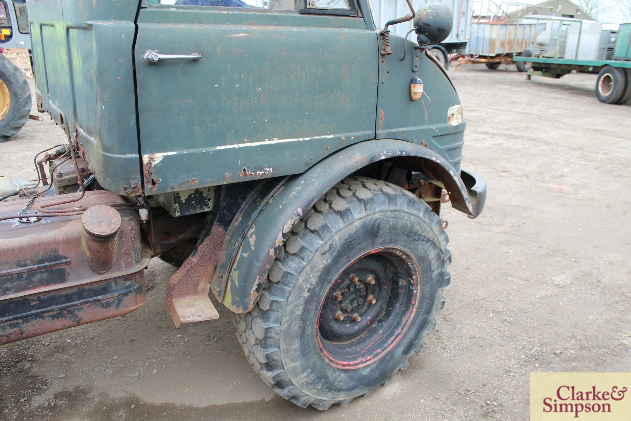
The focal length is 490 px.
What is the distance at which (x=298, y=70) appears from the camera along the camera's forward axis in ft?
6.64

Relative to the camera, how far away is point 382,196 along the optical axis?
234 centimetres

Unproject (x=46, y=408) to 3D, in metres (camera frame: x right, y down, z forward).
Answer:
(-1.37, 1.01, 2.48)

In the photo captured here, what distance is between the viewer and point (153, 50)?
1.70 m

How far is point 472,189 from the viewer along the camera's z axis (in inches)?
122

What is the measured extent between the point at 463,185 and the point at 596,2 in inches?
1652

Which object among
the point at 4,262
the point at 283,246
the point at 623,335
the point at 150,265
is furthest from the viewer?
the point at 150,265

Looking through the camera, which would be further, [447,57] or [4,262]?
[447,57]

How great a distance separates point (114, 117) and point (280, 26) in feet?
2.49

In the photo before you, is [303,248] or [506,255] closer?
[303,248]

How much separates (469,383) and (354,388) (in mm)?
722

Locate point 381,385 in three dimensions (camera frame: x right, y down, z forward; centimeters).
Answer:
(37, 97, 269)

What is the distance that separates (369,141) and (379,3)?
11329 millimetres

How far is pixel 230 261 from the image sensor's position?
2148 mm

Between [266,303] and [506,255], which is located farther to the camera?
[506,255]

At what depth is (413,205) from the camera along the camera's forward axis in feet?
8.04

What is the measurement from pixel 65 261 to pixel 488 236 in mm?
3779

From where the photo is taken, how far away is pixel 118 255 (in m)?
1.99

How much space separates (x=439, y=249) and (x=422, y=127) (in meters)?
0.65

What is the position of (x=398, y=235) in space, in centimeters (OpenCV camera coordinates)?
(41, 12, 239)

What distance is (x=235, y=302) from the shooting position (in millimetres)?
2088

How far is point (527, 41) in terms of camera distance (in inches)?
712

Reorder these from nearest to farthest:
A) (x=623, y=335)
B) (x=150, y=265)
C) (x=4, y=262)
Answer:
(x=4, y=262), (x=623, y=335), (x=150, y=265)
